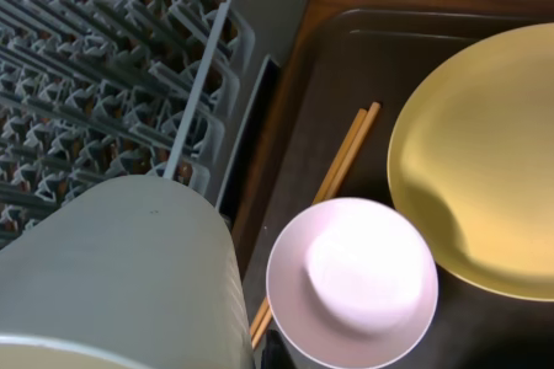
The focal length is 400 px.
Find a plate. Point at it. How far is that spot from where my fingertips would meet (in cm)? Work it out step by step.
Where the fingertips would meet: at (246, 366), depth ≈ 9.5 cm
Plate: at (517, 151), depth ≈ 28.0 cm
Forward = object depth - fingertip depth = 28.0 - 9.5 = 18.5 cm
Right of the fingertips ≈ 19.1 cm
Down from the fingertips ≈ -8.3 cm
Distance = √(forward² + right² + down²) = √(18.5² + 19.1² + (-8.3)²) = 27.9 cm
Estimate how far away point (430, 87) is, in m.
0.297
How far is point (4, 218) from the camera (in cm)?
50.6
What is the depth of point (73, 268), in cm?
7.7
